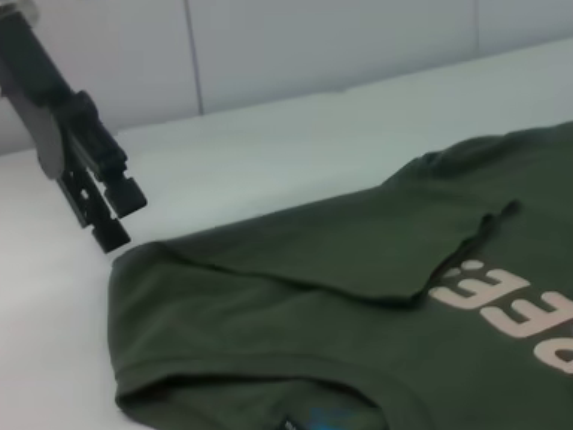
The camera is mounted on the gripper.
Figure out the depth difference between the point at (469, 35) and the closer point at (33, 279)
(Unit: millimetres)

539

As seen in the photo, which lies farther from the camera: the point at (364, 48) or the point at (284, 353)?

point at (364, 48)

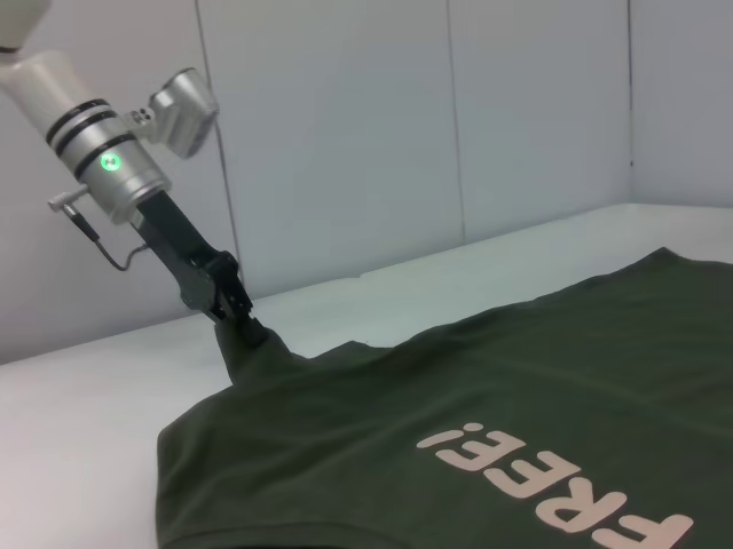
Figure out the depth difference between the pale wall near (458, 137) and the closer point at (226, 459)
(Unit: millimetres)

629

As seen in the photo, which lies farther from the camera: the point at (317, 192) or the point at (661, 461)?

point at (317, 192)

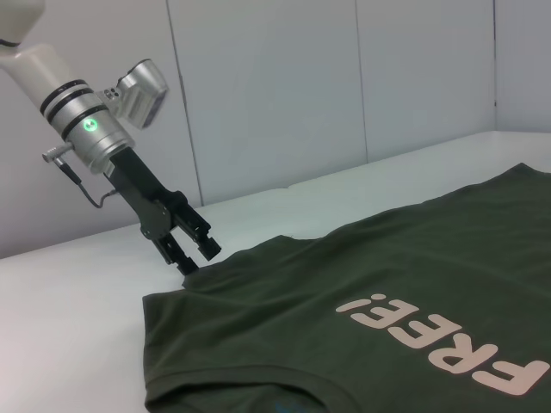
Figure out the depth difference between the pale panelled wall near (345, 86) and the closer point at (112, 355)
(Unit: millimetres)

609

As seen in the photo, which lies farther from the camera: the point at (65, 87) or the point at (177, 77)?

point at (177, 77)

